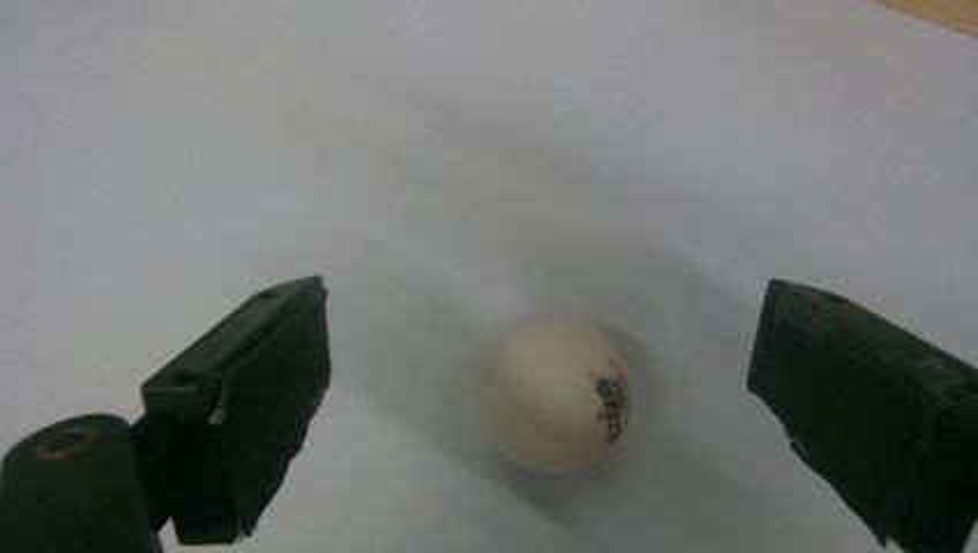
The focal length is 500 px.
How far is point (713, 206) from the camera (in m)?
0.171
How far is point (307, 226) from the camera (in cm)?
17.3
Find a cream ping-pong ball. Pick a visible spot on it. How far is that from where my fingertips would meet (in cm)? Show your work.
Where the fingertips would meet: at (527, 305), depth ≈ 11.2 cm
Cream ping-pong ball: at (554, 402), depth ≈ 11.6 cm
Ahead = object depth - fingertip depth = 11.6 - 11.2 = 0.4 cm
Right of the fingertips ≈ 0.7 cm
Down from the fingertips ≈ 2.3 cm
Total distance = √(ahead² + right² + down²) = √(0.4² + 0.7² + 2.3²) = 2.4 cm
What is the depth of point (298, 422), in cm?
7.3
